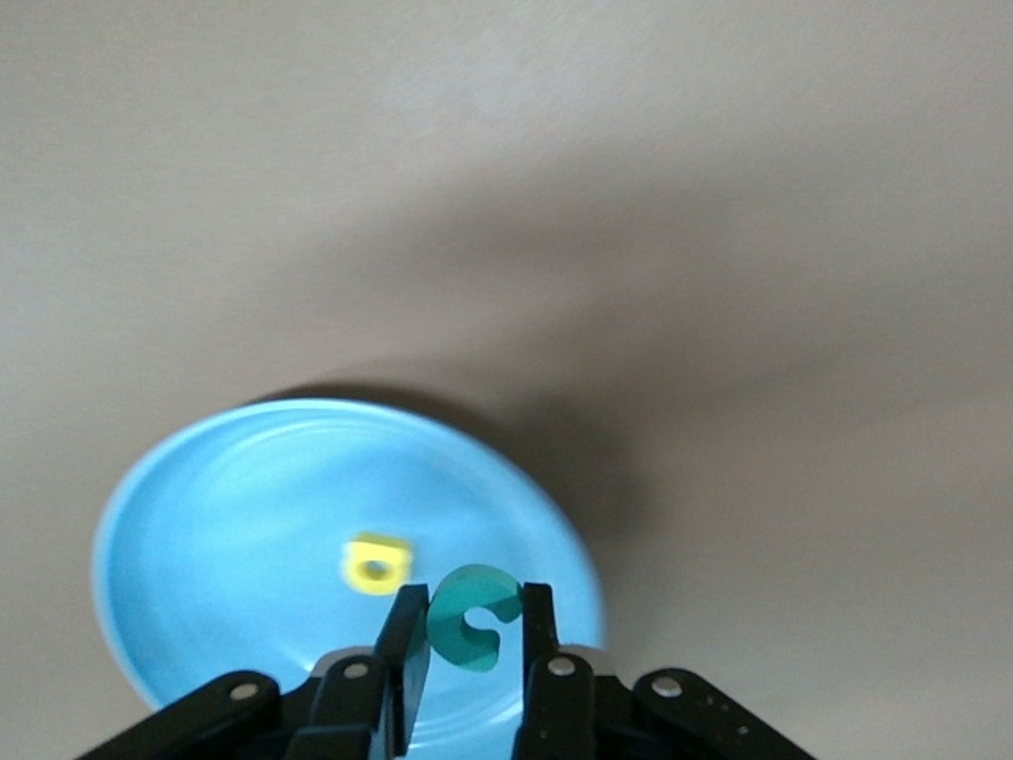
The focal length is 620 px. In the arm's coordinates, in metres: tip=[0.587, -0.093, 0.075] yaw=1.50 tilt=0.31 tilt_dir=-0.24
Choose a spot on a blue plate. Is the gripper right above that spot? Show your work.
Blue plate: at (239, 540)
Going straight down, the gripper lands at: (472, 618)
Offset right in the image ~ -0.105 m
Offset up in the image ~ -0.032 m, ignoring height (the point only appears above the landing spot because of the viewpoint)
Image right, in the arm's axes = (cos(yaw), sin(yaw)) = (cos(1.50), sin(1.50)) = (0.071, 0.997)
Image up, in the arm's axes = (-sin(yaw), cos(yaw)) = (-0.997, 0.071)
Move = offset right * image right + offset up * image up = -0.105 * (0.071, 0.997) + (-0.032) * (-0.997, 0.071) = (0.024, -0.107) m
New position = tip + move = (0.587, -0.093) + (0.024, -0.107) = (0.611, -0.200) m
Length of the move = sqrt(0.024**2 + (-0.107)**2) = 0.110 m
Lined up (within 0.02 m)? 0.110 >= 0.02, so no
